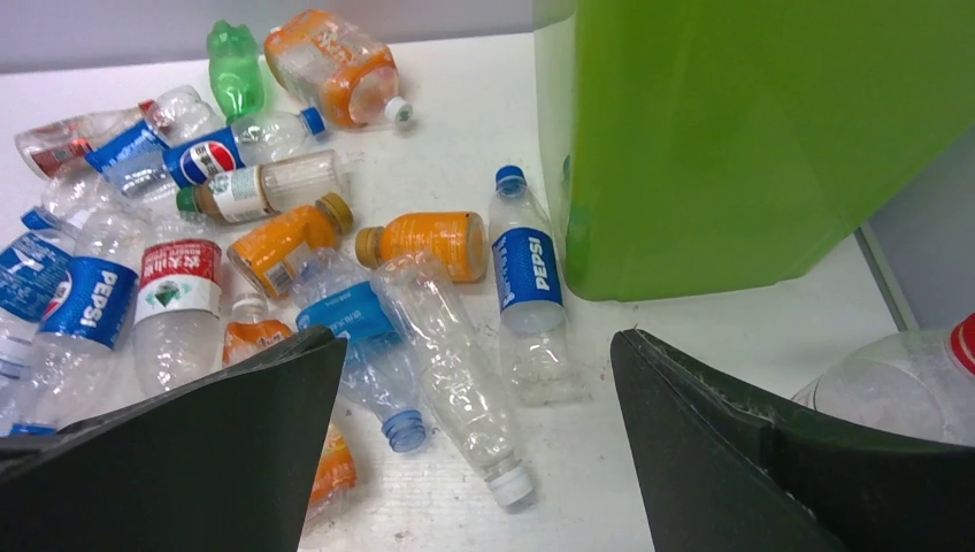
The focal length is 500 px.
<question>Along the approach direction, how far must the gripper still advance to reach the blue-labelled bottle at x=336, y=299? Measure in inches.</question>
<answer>7.5 inches</answer>
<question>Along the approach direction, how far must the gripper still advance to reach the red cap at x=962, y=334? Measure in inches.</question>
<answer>1.2 inches</answer>
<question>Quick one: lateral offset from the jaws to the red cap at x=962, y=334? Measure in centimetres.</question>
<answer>right: 20.3 centimetres</answer>
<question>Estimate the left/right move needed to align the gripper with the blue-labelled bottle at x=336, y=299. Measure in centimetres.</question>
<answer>left: 12.9 centimetres</answer>
